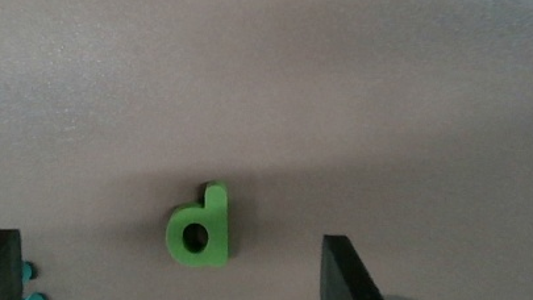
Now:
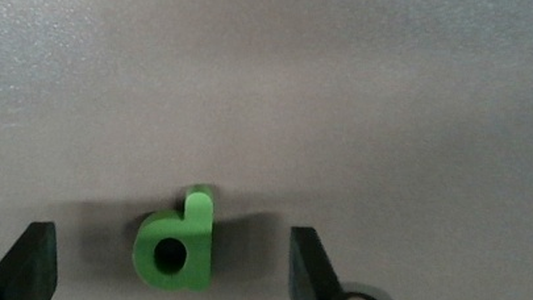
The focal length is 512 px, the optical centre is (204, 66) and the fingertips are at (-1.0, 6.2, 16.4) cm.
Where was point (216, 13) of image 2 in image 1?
[222, 44]
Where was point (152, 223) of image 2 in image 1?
[180, 211]
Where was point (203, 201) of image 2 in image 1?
[219, 193]
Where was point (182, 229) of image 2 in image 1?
[203, 216]
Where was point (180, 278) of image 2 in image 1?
[204, 255]
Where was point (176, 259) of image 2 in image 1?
[200, 240]
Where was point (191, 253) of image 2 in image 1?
[211, 235]
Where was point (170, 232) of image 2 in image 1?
[194, 218]
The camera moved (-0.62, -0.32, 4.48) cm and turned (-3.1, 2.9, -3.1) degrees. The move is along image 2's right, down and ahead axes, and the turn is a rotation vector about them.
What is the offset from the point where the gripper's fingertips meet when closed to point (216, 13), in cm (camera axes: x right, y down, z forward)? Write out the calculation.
Match in image 1: (222, 44)
Lens distortion: small
Corrected for the turn = (222, 44) rotated by (3.1, -2.9, 3.1) degrees = (198, 16)
Parallax in x = 198 − 216 = -18 px
Pixels from centre = 198 − 204 = -6 px
Depth = (focal length × move right − pixels from centre × move ahead) ÷ parallax = (512 × (-0.62) − (-6) × 4.48) ÷ (-18) = (-317.44 − (-26.88)) ÷ (-18) = -290.56 ÷ (-18) = 16.1 cm
Right of the camera = (x − centre x) × depth ÷ focal length = (216 − 204) × 16.1 ÷ 512 = 0.4 cm
Down from the camera = (y − centre y) × depth ÷ focal length = (13 − 66) × 16.1 ÷ 512 = -1.7 cm
From the fingertips = (right, down, depth) − fingertips = (0.4, -1.7, 16.1) − (-1.0, 6.2, 16.4) = (1.4, -7.9, -0.3) cm
Is that point where the fingertips would close? no
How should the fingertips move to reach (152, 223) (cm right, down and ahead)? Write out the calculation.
Match in image 1: (180, 211)
Lens distortion: small
Corrected for the turn = (180, 211) rotated by (3.1, -2.9, 3.1) degrees = (147, 180)
Parallax in y = 180 − 223 = -43 px
Pixels from centre = 180 − 66 = 114 px
Depth = (focal length × move down − pixels from centre × move ahead) ÷ parallax = (512 × (-0.32) − 114 × 4.48) ÷ (-43) = (-163.84 − 510.72) ÷ (-43) = -674.56 ÷ (-43) = 15.7 cm
Right of the camera = (x − centre x) × depth ÷ focal length = (152 − 204) × 15.7 ÷ 512 = -1.6 cm
Down from the camera = (y − centre y) × depth ÷ focal length = (223 − 66) × 15.7 ÷ 512 = 4.8 cm
From the fingertips = (right, down, depth) − fingertips = (-1.6, 4.8, 15.7) − (-1.0, 6.2, 16.4) = (-0.6, -1.4, -0.7) cm
Is that point where the fingertips would close? maybe
